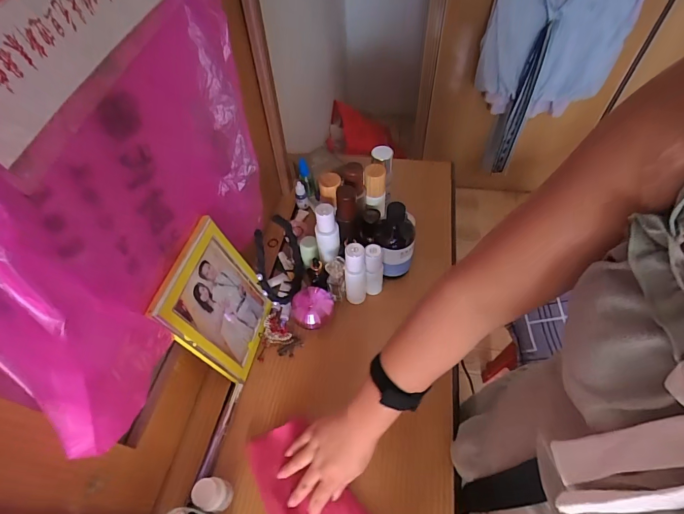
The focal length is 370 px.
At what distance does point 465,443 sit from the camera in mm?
475

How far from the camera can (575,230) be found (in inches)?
10.33

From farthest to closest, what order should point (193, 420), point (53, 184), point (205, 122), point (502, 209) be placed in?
point (502, 209), point (193, 420), point (205, 122), point (53, 184)

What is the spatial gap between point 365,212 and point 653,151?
1.646 ft

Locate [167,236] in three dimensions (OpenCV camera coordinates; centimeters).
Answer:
(-21.9, -2.6, 46.4)

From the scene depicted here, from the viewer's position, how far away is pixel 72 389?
0.25 metres

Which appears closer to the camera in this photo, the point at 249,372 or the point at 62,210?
the point at 62,210

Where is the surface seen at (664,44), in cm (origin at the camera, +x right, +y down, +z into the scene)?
(101.8, -67.1, 116.4)

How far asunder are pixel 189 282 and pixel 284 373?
0.800 feet

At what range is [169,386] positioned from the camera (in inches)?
19.86

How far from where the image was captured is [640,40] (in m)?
1.11

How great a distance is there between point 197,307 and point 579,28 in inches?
48.65

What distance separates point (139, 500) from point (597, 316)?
523 millimetres

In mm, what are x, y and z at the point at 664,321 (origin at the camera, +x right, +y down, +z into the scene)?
(168, 34, 192)

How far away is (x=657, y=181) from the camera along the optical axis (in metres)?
0.21

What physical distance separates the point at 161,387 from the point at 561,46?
131.5 centimetres

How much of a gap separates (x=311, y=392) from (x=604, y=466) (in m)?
0.49

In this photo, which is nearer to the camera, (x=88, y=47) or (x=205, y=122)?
(x=88, y=47)

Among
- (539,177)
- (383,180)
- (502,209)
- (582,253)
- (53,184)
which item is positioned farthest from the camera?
(502,209)

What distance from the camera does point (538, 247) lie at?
287 mm

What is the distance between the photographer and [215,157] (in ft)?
1.78

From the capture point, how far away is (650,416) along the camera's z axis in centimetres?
19.6

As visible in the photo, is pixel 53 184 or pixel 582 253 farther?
pixel 53 184
